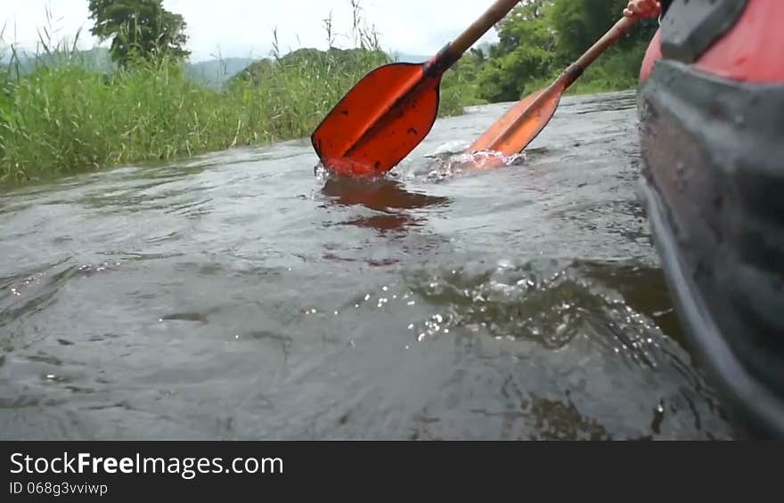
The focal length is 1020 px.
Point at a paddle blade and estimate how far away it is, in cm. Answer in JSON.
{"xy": [379, 120], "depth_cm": 250.2}
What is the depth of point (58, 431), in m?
1.475
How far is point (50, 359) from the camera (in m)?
1.592
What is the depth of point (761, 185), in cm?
127.6
